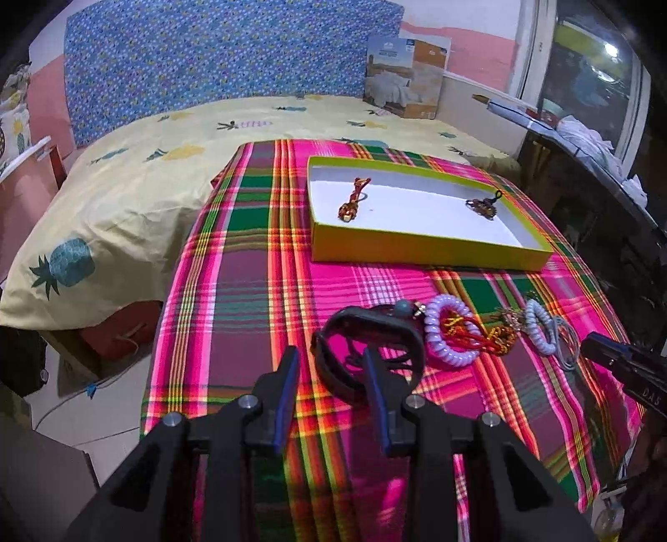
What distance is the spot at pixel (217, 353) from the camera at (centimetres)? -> 14 cm.
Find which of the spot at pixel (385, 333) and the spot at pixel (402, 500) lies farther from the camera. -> The spot at pixel (385, 333).
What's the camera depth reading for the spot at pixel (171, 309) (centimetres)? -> 15 cm.
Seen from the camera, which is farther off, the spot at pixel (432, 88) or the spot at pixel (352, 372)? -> The spot at pixel (432, 88).
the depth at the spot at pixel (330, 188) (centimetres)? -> 28 cm.
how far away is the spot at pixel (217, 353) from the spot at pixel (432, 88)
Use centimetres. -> 168 cm.
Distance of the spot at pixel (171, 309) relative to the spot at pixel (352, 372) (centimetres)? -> 12 cm.
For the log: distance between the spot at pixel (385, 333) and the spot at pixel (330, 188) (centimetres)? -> 19 cm.
